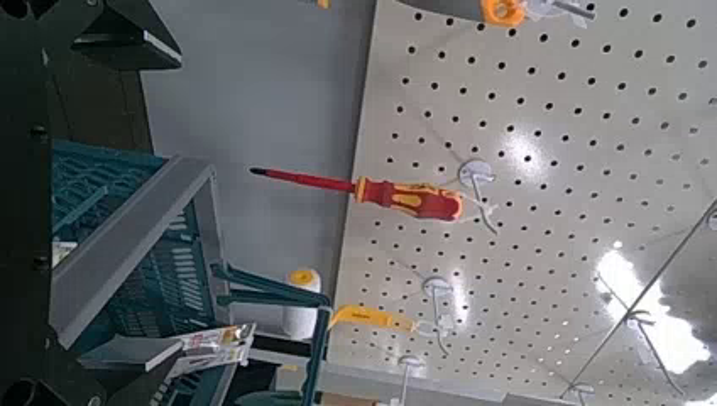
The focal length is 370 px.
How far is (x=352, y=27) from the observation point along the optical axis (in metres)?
0.368

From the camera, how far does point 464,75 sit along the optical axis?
35.6 centimetres

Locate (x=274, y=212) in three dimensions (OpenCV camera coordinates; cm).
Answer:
(-11.8, 0.7, 50.2)

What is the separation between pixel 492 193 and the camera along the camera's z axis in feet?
1.376

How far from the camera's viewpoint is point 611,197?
15.99 inches

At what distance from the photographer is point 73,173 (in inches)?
10.74

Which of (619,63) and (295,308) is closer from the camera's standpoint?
(619,63)

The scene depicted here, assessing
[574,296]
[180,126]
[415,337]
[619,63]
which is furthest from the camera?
[415,337]

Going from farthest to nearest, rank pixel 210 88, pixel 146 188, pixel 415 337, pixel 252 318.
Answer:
pixel 252 318 > pixel 415 337 > pixel 210 88 > pixel 146 188

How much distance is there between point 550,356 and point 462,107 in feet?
1.383

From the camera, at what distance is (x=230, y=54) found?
1.302ft

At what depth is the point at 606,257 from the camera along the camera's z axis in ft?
1.477

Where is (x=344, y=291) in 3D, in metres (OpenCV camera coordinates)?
(-0.024, 0.121, 0.527)

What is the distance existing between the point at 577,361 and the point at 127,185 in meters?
0.634

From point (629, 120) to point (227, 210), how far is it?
1.591 ft

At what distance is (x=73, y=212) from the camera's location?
0.234 meters

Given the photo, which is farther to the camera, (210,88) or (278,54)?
(210,88)

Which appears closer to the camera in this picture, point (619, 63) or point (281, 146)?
point (619, 63)

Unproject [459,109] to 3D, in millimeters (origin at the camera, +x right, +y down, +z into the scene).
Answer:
(100, -100, 373)

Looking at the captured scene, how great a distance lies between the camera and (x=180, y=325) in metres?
0.431

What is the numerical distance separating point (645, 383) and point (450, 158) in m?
0.506

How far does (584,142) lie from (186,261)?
422mm

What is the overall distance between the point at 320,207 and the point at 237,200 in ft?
0.377
